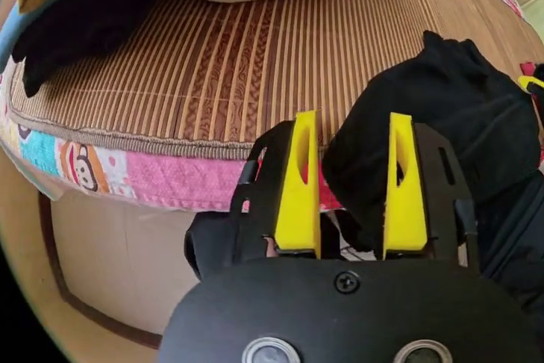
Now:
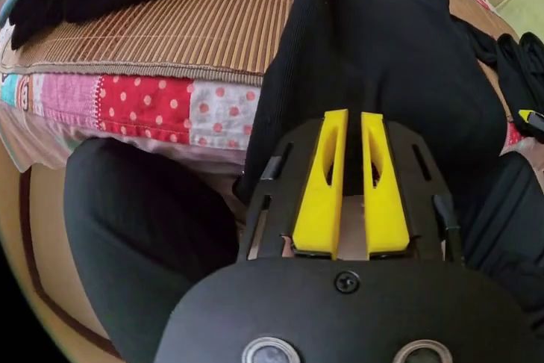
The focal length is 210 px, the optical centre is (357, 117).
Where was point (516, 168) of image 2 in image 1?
[535, 186]
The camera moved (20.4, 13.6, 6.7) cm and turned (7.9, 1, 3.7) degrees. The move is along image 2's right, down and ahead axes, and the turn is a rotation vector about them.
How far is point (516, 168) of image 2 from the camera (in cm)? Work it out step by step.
In image 1: (535, 186)
Lens distortion: too large to triangulate
Depth by eye ≈ 44.8 cm
